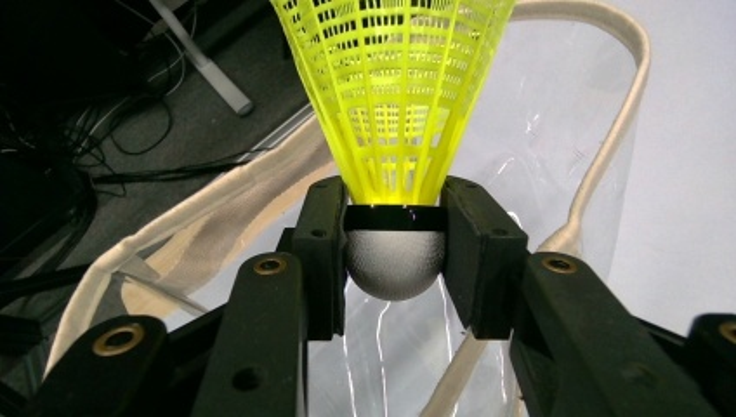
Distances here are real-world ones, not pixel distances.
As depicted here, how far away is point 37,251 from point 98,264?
1.536 metres

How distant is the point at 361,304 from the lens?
340 millimetres

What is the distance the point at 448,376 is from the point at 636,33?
166 mm

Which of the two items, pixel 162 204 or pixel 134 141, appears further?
pixel 134 141

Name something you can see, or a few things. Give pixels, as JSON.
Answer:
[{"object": "clear plastic bag", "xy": [558, 146]}, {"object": "yellow mesh shuttlecock", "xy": [394, 96]}]

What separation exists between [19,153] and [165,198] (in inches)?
20.17

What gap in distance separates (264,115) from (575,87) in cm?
117.5

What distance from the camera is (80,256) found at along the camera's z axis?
4.195 ft

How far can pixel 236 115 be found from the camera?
141.6 cm

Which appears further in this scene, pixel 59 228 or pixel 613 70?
pixel 59 228

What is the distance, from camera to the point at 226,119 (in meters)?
1.421

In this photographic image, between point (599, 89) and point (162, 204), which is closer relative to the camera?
point (599, 89)

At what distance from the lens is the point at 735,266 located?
0.291 meters

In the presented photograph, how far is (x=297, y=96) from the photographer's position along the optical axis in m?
1.397

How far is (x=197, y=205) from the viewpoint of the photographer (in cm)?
17.2

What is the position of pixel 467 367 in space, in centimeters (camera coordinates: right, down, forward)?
(3.5, 5.4, 12.8)

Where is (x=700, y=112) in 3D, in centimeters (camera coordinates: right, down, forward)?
(31.8, -9.1, 35.5)

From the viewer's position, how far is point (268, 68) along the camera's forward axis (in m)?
1.503
